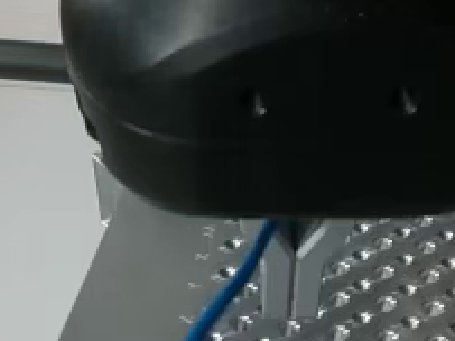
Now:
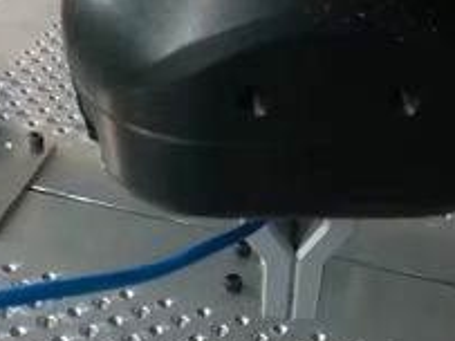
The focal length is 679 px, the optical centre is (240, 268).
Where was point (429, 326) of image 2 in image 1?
out of view
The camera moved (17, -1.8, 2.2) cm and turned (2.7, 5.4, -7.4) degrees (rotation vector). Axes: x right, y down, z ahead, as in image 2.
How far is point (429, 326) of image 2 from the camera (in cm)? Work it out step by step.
In image 1: out of view, so can't triangulate
Depth by eye ≈ 36.6 cm
